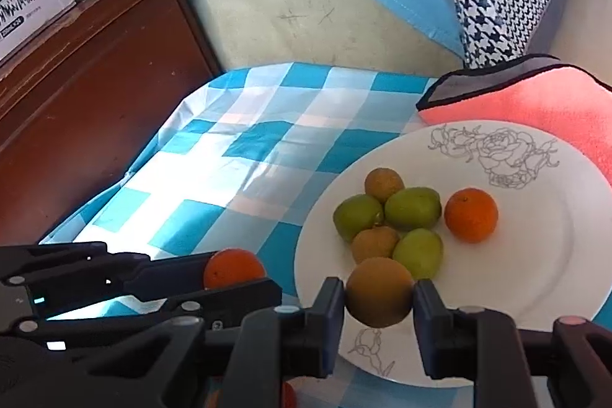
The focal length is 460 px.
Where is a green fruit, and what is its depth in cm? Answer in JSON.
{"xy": [421, 249], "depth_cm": 25.9}
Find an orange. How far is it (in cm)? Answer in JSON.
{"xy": [469, 209], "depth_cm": 26.8}
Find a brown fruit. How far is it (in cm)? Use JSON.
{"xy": [380, 285], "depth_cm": 13.8}
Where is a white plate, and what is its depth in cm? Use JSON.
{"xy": [549, 263], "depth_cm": 25.0}
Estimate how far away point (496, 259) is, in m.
0.265
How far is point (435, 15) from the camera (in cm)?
41.2
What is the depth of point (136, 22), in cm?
44.6
